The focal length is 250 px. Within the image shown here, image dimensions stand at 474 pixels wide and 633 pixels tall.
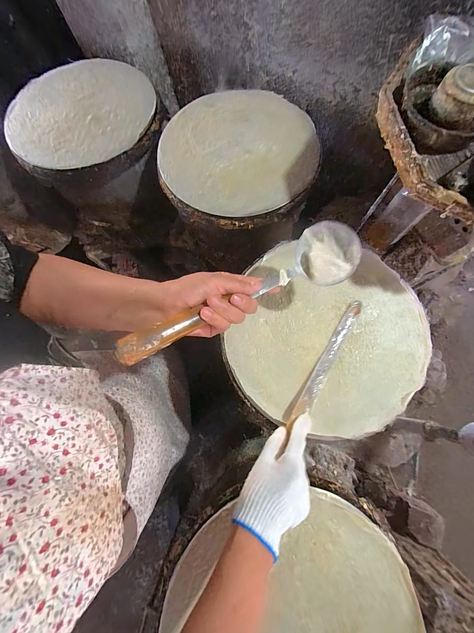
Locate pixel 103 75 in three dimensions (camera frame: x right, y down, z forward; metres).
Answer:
(-0.376, -0.694, 0.710)

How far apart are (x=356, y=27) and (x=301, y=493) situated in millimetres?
888

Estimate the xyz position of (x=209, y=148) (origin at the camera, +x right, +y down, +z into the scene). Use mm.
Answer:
(-63, -419, 602)

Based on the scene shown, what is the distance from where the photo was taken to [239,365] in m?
0.481

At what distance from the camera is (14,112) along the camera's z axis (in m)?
0.710

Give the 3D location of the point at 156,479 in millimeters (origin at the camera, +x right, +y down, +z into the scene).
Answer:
(-134, 277, 458)

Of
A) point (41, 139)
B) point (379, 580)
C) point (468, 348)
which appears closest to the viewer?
point (379, 580)

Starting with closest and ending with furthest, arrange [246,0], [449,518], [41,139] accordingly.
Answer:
[246,0]
[41,139]
[449,518]

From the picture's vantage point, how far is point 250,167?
0.576 metres

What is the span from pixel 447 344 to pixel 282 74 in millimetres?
1525

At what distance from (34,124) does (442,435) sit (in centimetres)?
144.5

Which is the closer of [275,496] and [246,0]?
[275,496]

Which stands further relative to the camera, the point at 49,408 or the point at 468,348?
the point at 468,348

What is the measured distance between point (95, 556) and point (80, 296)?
24.6 cm

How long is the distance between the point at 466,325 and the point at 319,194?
4.296 feet

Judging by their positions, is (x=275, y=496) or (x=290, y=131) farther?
(x=290, y=131)

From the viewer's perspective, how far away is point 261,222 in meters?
0.571

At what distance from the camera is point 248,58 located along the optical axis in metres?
0.677

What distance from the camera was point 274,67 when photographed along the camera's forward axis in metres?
0.653

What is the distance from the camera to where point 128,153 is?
0.645 m

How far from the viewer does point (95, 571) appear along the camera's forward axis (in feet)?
0.743

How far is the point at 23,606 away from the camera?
17.9 cm

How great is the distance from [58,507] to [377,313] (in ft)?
1.683
